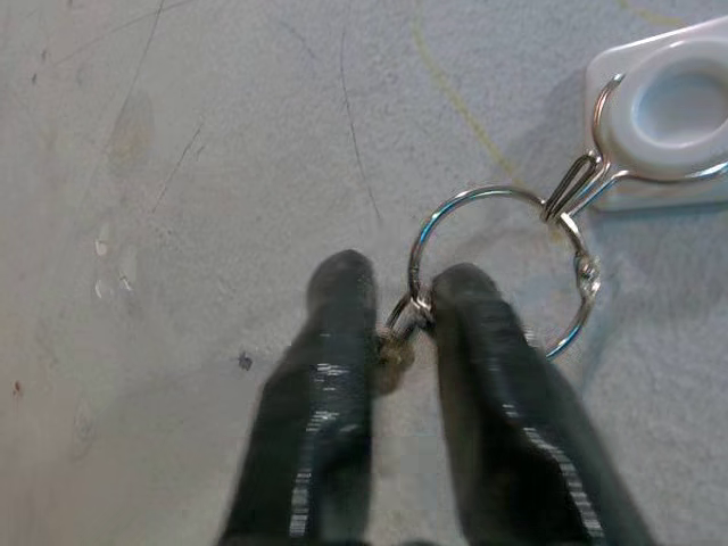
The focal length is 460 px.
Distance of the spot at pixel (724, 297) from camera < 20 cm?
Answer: Yep.
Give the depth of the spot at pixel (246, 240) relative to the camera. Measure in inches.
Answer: 8.0
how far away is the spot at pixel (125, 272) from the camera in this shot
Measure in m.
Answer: 0.271
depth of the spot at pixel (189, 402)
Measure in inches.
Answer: 8.6
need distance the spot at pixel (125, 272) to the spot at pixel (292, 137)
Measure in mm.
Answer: 148
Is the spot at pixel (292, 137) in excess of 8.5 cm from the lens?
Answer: Yep.
